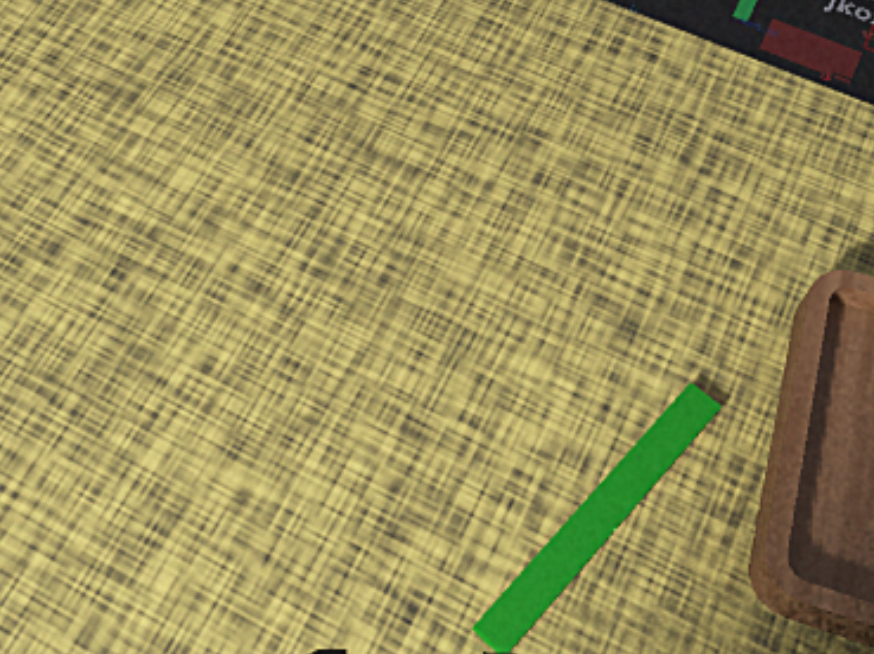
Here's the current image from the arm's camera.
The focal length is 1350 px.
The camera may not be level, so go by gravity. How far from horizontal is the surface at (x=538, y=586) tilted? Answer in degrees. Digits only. 0
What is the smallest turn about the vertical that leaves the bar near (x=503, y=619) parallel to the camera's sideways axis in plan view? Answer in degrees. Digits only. 49
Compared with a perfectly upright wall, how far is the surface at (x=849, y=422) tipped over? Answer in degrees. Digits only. 90
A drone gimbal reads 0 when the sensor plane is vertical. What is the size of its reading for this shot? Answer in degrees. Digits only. 63
